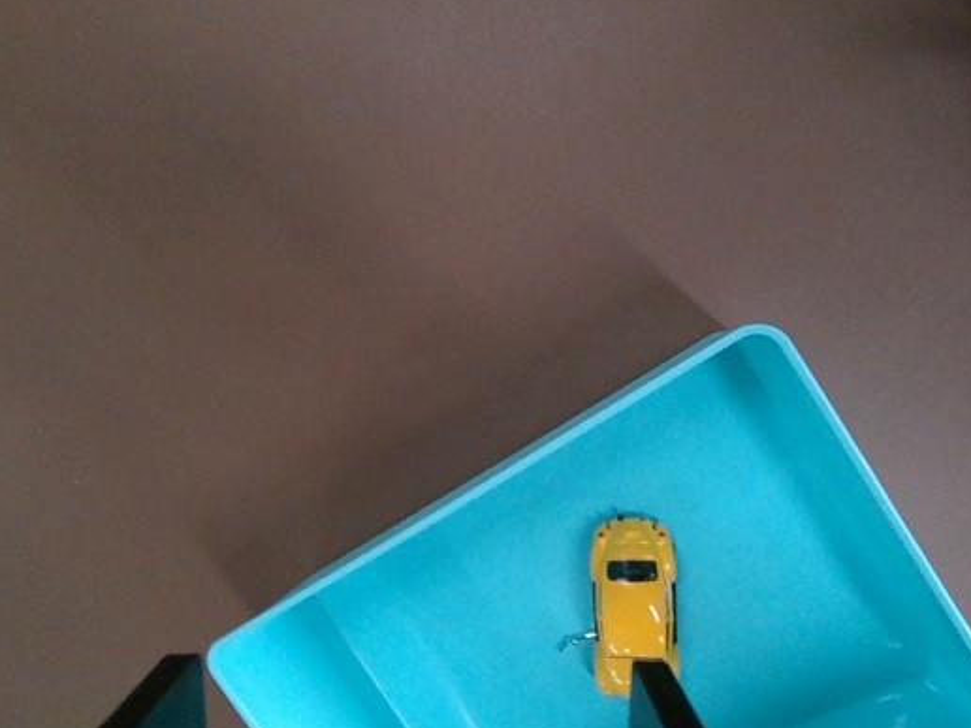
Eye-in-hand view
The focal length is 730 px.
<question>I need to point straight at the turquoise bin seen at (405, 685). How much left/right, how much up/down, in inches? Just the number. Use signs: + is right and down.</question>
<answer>(-1.1, 5.9)</answer>
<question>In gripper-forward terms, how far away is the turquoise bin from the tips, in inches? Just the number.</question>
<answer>11.3</answer>
